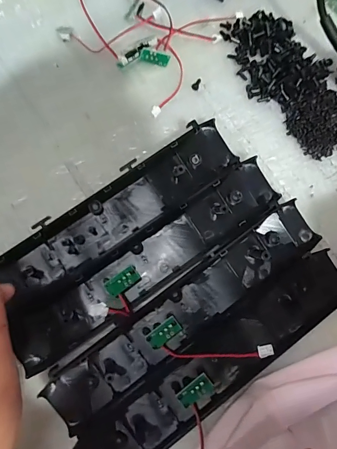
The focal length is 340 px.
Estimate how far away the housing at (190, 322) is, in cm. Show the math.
Edges: (64, 422), (320, 236)
Real size ≈ 28.2 cm
Apparent size = √((320 − 64)² + (422 − 236)²) = 316 px
Distance from the camera = focal length × real size / apparent size = 340 × 28.2 / 316 = 30.3 cm
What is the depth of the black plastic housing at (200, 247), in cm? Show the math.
Edges: (13, 346), (277, 193)
Real size ≈ 27.6 cm
Apparent size = √((277 − 13)² + (346 − 193)²) = 305 px
Distance from the camera = focal length × real size / apparent size = 340 × 27.6 / 305 = 30.8 cm
